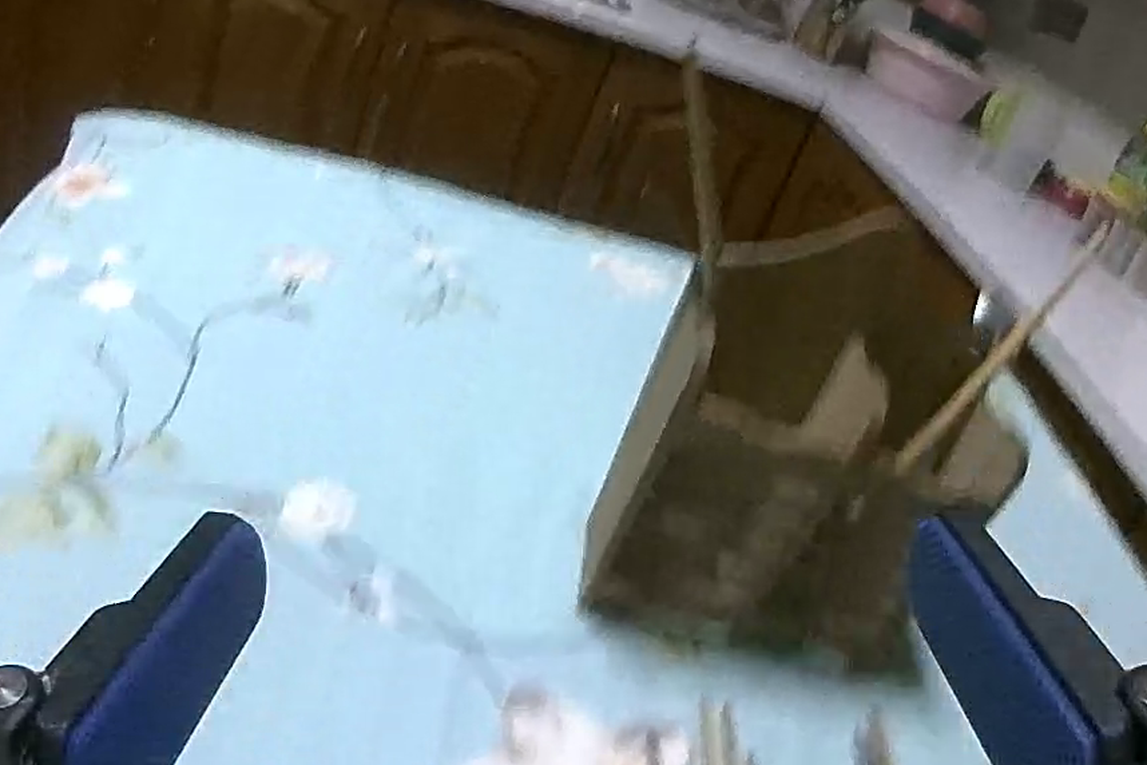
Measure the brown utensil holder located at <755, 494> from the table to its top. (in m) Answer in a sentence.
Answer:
It stands 0.165 m high.
